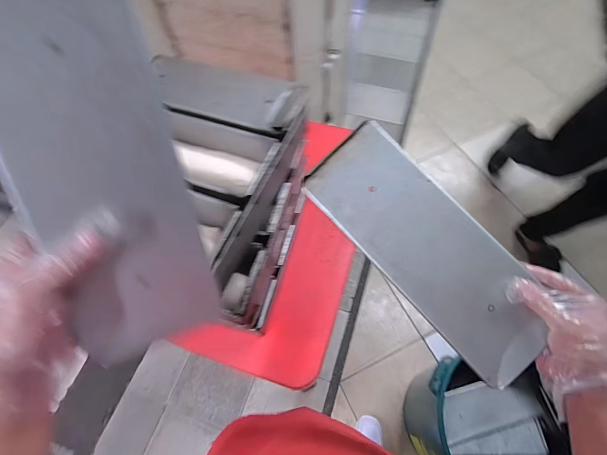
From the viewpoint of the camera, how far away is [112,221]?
0.259 metres

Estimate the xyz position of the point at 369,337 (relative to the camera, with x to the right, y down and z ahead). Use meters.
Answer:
(0.286, 0.482, 1.418)

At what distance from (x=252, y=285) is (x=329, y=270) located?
13.68 inches

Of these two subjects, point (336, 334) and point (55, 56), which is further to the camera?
point (336, 334)

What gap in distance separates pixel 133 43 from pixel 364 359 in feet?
4.546

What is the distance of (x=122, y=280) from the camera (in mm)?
281

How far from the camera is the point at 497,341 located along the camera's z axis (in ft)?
1.187

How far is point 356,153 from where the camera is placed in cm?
39.8

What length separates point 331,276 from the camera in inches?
32.30

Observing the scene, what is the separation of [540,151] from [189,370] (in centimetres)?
173.9

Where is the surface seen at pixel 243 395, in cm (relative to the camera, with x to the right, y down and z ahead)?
(-24.0, 67.9, 131.0)

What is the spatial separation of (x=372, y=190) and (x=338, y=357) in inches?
46.26

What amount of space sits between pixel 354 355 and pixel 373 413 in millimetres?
222

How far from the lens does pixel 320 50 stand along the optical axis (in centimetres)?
120.9

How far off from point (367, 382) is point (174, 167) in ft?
4.304

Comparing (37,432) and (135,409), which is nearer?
(37,432)

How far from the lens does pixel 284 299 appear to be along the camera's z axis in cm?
81.9

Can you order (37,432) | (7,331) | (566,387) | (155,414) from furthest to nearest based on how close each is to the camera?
1. (155,414)
2. (566,387)
3. (37,432)
4. (7,331)

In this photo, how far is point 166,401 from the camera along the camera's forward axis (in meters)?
1.334

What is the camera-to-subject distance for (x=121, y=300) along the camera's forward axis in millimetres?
286

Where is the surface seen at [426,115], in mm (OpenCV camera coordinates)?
(758, -692, 2003)

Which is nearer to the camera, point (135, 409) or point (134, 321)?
point (134, 321)

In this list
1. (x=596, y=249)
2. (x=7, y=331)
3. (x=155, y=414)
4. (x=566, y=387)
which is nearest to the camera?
(x=7, y=331)
